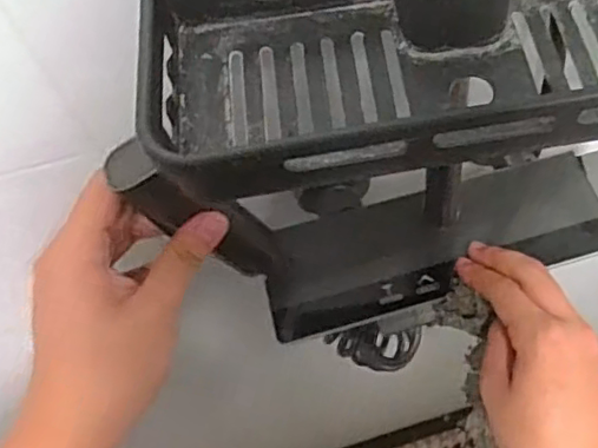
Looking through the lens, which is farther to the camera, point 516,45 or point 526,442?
point 526,442

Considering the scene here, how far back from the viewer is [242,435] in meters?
1.44

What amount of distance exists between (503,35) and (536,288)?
0.17 m

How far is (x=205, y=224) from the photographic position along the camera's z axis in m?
0.39

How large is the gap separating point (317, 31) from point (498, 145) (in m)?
0.11

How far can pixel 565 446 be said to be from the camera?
37.3 cm

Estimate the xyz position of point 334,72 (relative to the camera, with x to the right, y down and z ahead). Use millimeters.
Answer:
(17, -72, 324)

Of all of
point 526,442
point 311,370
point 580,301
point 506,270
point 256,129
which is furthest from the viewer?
point 311,370

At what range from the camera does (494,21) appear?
31.6 centimetres

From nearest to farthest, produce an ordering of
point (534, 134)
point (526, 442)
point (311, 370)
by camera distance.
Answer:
point (534, 134)
point (526, 442)
point (311, 370)

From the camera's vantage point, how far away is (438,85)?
31.2cm

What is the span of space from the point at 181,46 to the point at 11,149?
0.522 ft

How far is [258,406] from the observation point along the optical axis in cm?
144.8

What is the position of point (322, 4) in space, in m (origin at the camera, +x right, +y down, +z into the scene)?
(0.012, -0.110, 0.341)

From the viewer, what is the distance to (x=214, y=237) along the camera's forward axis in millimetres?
397

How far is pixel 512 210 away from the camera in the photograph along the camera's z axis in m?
0.67

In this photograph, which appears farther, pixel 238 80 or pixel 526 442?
pixel 526 442

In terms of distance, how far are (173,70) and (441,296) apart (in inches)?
9.47

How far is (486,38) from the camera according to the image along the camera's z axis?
318 mm

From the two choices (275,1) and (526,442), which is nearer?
(275,1)

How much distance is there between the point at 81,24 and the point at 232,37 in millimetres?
90

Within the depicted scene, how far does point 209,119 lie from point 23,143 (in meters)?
0.17

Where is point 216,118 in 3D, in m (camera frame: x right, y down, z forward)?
(-0.037, -0.049, 0.323)
